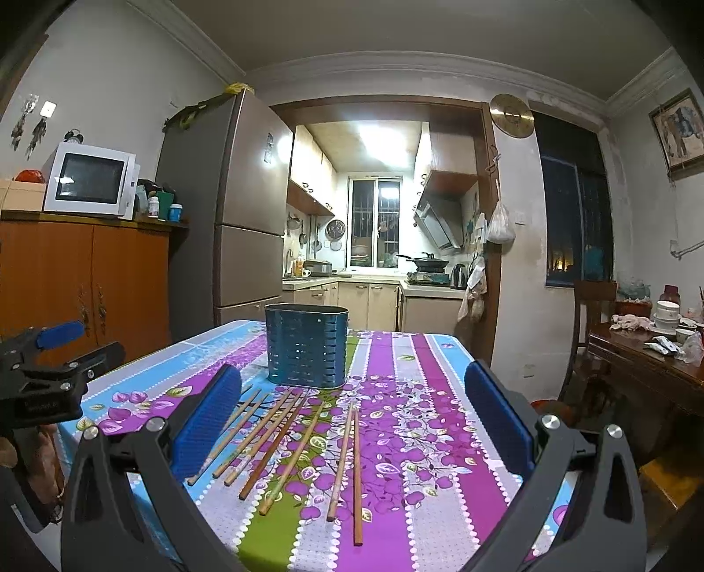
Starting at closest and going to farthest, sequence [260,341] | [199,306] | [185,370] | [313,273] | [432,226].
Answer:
1. [185,370]
2. [260,341]
3. [199,306]
4. [432,226]
5. [313,273]

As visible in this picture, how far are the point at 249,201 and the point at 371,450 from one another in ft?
3.92

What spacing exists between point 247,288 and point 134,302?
1.819 ft

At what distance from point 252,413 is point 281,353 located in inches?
5.15

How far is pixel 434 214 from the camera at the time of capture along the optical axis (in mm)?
2437

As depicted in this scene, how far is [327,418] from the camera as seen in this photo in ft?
1.21

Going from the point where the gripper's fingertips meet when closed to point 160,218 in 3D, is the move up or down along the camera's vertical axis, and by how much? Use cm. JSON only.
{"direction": "up", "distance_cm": 34.3}

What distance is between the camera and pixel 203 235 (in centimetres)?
104.4

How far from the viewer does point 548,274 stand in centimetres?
146.1

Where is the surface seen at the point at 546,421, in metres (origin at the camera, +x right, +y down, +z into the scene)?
(0.060, 0.040, 0.060)

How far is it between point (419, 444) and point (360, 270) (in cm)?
361.8

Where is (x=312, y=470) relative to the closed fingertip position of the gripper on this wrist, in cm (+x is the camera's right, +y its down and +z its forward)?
(-4.6, 16.3, 12.1)

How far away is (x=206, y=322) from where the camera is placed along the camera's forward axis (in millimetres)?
1068

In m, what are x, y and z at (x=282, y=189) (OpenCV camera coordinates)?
(-0.416, -0.595, 1.468)

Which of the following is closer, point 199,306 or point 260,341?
point 260,341

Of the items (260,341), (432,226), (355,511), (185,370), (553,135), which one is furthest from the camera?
(432,226)

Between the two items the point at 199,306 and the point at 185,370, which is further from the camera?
the point at 199,306

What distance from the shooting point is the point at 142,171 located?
3.404 feet

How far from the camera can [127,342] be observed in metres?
0.76

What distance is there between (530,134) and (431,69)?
84.2cm

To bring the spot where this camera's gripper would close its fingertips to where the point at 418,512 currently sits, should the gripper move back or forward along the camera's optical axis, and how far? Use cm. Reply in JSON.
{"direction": "forward", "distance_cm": 5.8}

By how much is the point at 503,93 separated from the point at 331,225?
2.87m

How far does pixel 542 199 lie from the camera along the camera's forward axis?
1.39m

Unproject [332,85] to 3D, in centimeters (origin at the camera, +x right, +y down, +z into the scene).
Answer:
(-15.1, -148.1, 153.2)

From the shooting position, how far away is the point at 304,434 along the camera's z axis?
322mm

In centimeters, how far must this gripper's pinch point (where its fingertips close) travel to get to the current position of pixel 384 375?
42.8
